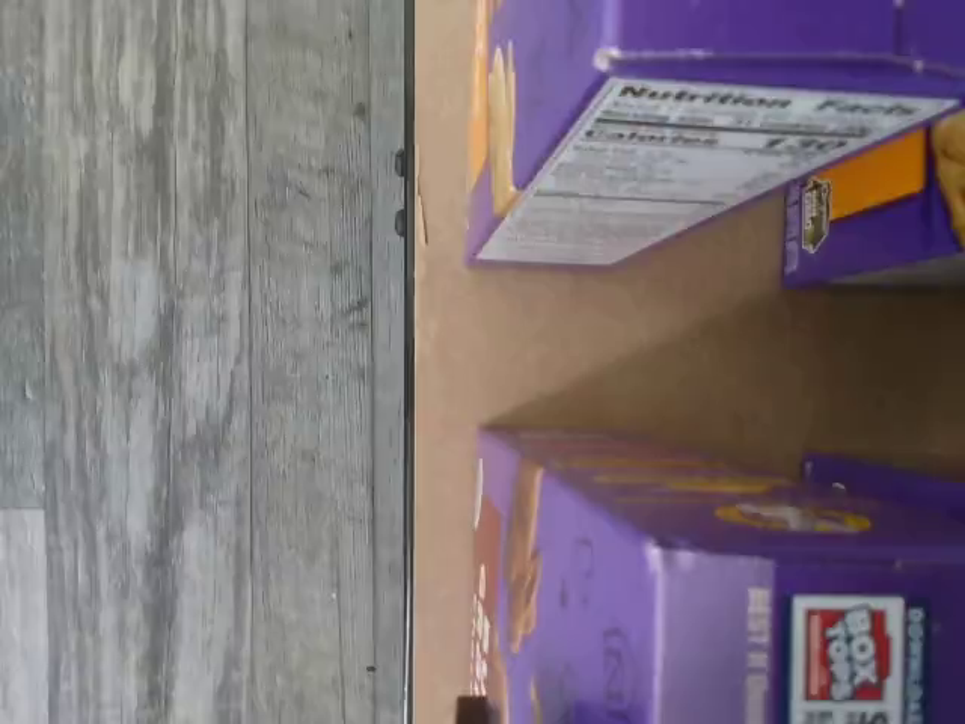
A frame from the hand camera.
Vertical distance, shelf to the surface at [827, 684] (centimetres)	20.2
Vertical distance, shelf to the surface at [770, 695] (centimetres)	20.2
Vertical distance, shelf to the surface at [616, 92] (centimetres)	19.1
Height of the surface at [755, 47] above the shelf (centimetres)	20.1
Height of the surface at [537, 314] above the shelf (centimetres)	0.0
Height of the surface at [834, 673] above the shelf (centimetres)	20.1
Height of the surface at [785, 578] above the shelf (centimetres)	20.1
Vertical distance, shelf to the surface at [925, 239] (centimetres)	8.2
